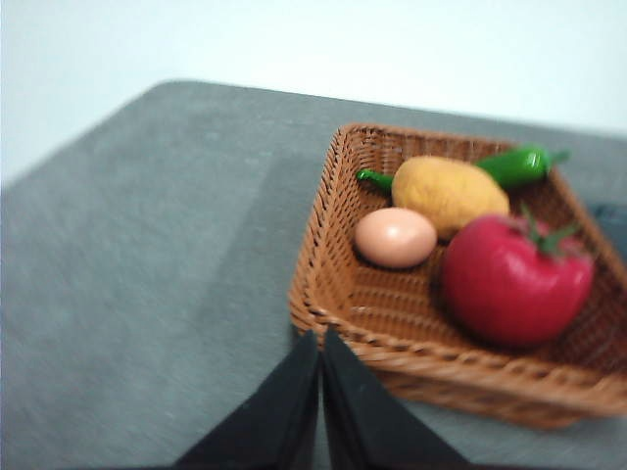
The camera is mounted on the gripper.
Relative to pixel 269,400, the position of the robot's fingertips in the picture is higher.
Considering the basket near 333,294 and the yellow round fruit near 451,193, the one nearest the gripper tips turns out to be the basket.
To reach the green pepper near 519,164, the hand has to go right.
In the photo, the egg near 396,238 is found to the right of the gripper.
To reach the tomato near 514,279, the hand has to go right.
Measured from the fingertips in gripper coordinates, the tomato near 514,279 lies 10.2 cm to the right, 3.4 cm down and 11.0 cm forward.
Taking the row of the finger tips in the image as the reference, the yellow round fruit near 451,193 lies above it.
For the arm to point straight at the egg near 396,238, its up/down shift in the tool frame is 3.7 cm down.
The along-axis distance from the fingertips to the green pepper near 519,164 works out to 26.7 cm.
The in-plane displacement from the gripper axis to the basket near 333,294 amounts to 0.7 cm to the right and 5.6 cm down.
